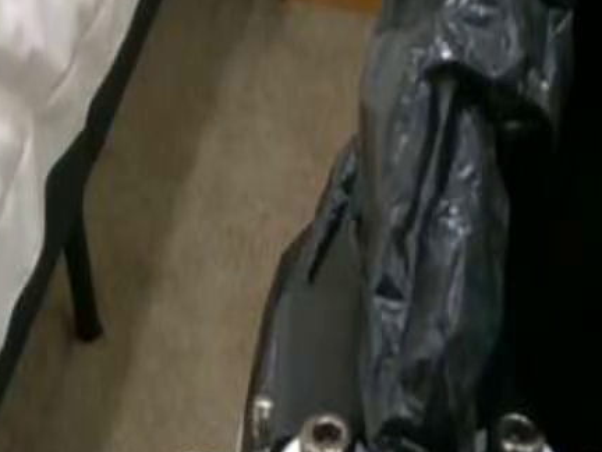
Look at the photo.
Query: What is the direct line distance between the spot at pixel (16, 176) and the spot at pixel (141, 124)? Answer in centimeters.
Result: 61.7 centimeters
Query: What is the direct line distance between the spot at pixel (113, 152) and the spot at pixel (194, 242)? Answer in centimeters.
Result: 16.3 centimeters
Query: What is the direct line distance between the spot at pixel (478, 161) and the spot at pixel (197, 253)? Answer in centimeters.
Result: 74.8 centimeters
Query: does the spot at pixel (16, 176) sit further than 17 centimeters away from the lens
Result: yes
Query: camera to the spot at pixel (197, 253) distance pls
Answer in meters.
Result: Looks like 0.836 meters.
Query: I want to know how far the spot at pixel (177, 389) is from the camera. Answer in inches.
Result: That's 28.7 inches.
